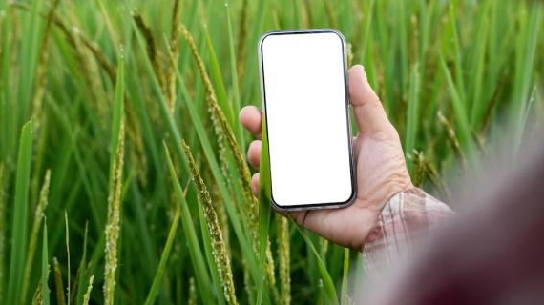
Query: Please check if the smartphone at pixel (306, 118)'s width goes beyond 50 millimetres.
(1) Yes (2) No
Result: (1) Yes
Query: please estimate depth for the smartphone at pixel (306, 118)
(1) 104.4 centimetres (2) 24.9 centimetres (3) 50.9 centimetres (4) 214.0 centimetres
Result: (1) 104.4 centimetres
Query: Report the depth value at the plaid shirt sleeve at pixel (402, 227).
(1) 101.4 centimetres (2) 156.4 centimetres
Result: (1) 101.4 centimetres
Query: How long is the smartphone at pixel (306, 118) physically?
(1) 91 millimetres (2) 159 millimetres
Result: (2) 159 millimetres
